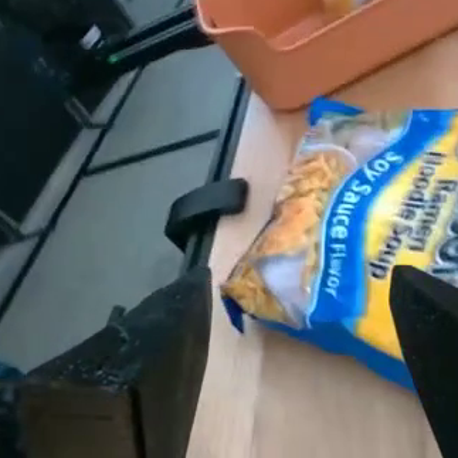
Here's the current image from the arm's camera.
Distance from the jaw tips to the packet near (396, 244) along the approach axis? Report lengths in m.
The packet near (396, 244) lies ahead of the gripper tips, along the gripper axis, by 0.071 m.
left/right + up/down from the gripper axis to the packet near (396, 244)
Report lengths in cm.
To center the packet near (396, 244) on the tool axis, the gripper moves 4.6 cm right and 2.3 cm down.
